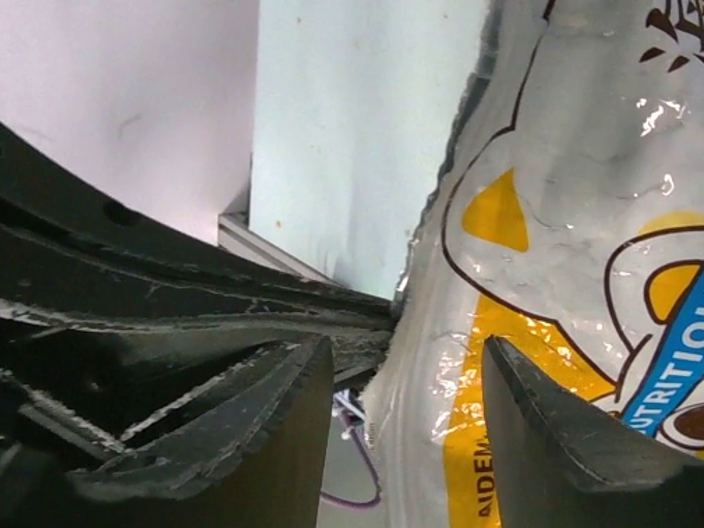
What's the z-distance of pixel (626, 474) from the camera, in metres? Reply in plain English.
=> The estimated depth of pixel (626, 474) from the camera is 0.064 meters.
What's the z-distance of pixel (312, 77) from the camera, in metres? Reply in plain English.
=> The estimated depth of pixel (312, 77) from the camera is 0.619 meters.
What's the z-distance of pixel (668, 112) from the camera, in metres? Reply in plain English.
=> The estimated depth of pixel (668, 112) from the camera is 0.138 meters.
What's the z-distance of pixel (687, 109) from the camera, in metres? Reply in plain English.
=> The estimated depth of pixel (687, 109) from the camera is 0.137 meters.
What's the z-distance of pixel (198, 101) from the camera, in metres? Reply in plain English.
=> The estimated depth of pixel (198, 101) from the camera is 0.737 meters.
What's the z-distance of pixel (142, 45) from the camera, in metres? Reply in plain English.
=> The estimated depth of pixel (142, 45) from the camera is 0.678 meters.
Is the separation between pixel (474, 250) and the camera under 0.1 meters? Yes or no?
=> No.
